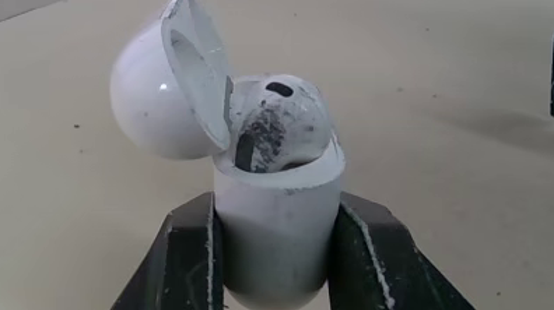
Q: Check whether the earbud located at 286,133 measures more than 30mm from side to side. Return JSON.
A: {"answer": false}
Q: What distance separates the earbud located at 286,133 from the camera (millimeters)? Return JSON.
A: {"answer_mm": 79}
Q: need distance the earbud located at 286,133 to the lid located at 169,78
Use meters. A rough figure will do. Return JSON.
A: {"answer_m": 0.02}
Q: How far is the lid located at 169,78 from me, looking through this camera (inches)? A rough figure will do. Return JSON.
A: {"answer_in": 3}
